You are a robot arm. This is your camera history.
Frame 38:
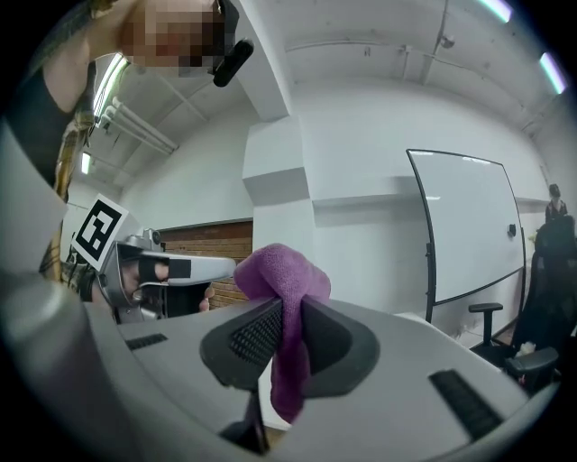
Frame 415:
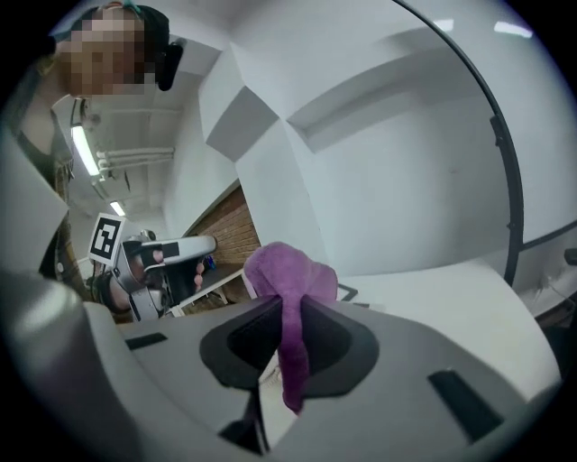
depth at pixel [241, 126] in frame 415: 0.54 m
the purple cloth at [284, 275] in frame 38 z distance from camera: 0.10 m
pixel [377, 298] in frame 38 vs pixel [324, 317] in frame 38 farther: Pixel [377, 298] in frame 38
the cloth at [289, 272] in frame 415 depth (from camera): 0.10 m
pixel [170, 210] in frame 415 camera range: 2.62 m
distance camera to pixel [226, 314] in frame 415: 0.07 m
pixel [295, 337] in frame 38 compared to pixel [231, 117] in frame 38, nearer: Pixel [295, 337] in frame 38
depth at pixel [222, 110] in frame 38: 1.47 m
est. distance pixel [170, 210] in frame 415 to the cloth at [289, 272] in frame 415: 3.86 m
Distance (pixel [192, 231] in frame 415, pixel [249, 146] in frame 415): 2.33 m
